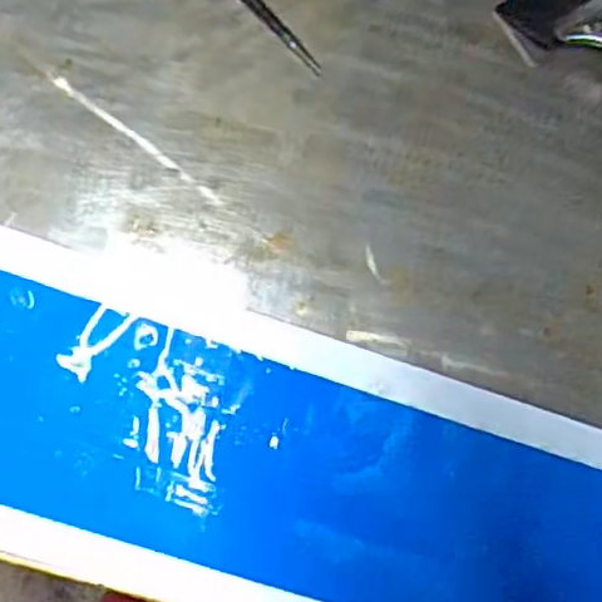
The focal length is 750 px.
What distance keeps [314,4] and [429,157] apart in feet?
0.433

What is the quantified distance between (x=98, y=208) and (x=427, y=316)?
0.239 metres

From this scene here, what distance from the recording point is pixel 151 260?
1.698 ft

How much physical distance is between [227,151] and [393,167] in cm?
11.6

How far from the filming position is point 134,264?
515 mm

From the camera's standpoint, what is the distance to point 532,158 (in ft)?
1.773

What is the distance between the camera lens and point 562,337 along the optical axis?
531 millimetres

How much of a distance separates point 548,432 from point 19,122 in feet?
1.413

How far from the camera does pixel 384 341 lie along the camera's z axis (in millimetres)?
528

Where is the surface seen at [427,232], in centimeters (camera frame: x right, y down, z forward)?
(9.0, -4.9, 53.7)

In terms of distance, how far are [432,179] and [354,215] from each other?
0.205 feet

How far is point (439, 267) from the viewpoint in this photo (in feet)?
1.759

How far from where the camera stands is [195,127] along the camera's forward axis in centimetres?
52.8

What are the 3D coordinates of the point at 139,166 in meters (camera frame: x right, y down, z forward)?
(-0.110, -0.092, 0.522)

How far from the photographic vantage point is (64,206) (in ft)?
1.698

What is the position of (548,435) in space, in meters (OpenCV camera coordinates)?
(0.182, 0.099, 0.541)

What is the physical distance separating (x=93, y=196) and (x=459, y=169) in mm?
256

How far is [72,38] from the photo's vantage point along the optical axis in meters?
0.524
